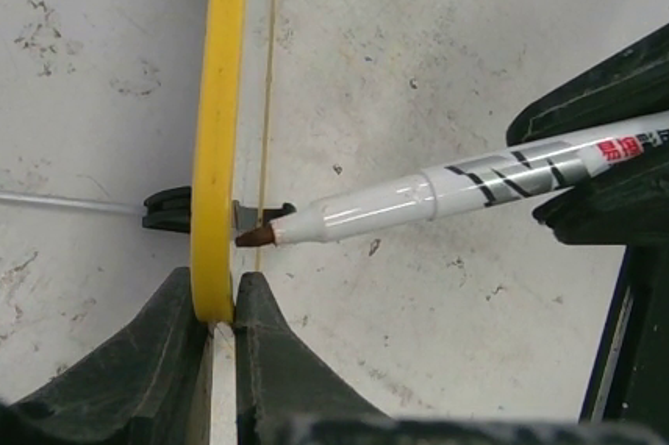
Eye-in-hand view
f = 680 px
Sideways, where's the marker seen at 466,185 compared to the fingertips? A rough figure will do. Something like 4 centimetres right.
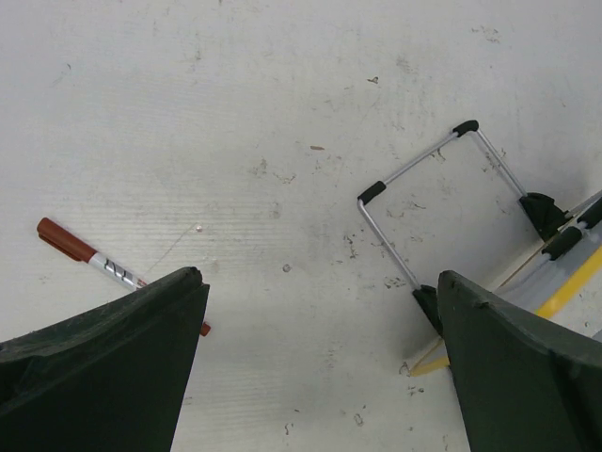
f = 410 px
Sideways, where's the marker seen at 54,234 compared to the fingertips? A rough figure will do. Something like 19 centimetres left.
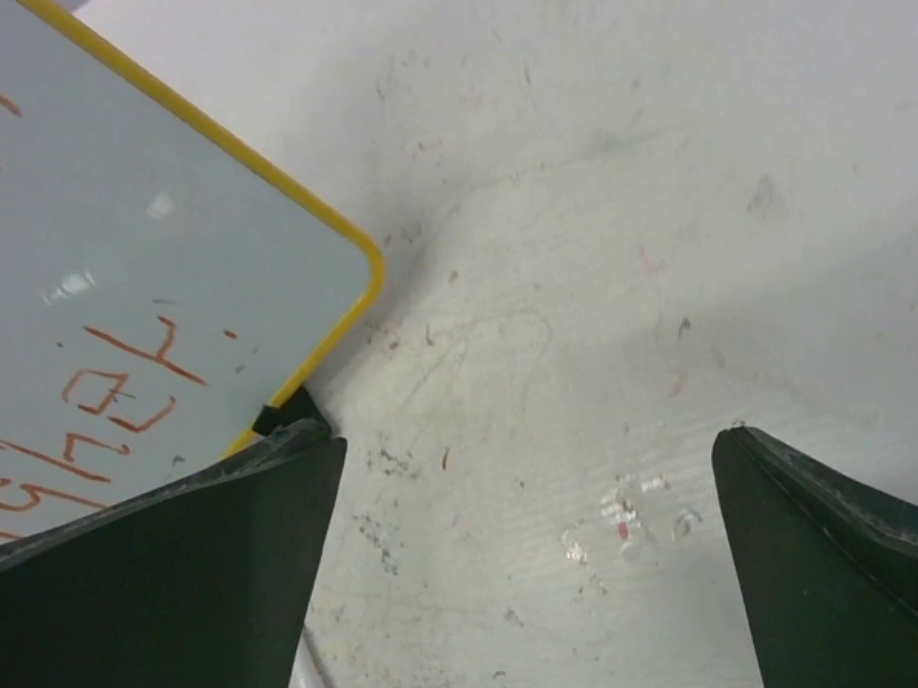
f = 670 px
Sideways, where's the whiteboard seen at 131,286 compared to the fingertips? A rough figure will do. Something like 15 centimetres left.
